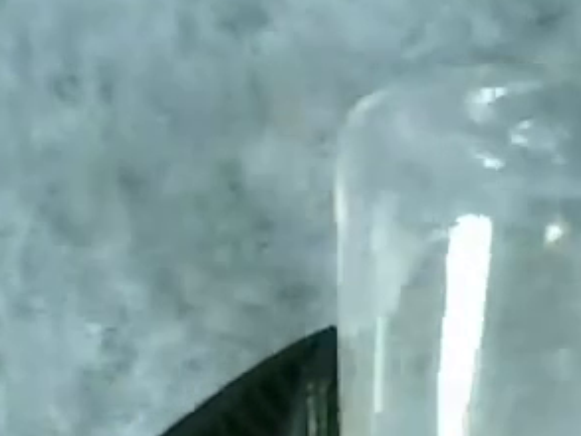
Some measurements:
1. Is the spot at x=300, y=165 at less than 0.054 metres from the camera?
no
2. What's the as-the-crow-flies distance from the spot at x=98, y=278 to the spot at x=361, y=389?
about 0.039 metres
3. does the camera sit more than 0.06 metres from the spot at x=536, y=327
yes
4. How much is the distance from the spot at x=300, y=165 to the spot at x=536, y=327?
about 0.038 metres
